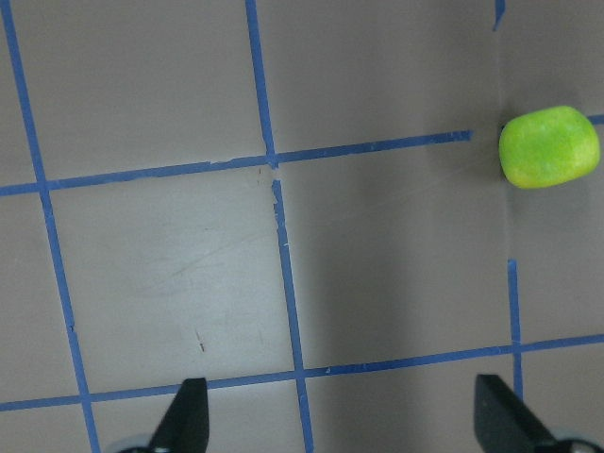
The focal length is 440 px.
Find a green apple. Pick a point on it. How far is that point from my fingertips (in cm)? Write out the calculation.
Where the fingertips would meet: at (338, 385), depth ~ 16.0 cm
Green apple: at (550, 145), depth ~ 37.9 cm
Ahead = object depth - fingertip depth = 37.9 - 16.0 = 21.9 cm
Right of the fingertips ~ 20.1 cm
Down from the fingertips ~ -12.9 cm
Straight-line distance = sqrt(ahead**2 + right**2 + down**2) = sqrt(21.9**2 + 20.1**2 + (-12.9)**2) = 32.4 cm
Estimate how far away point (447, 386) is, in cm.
48.8
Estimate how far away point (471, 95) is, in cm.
44.2
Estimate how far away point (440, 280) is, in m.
0.470
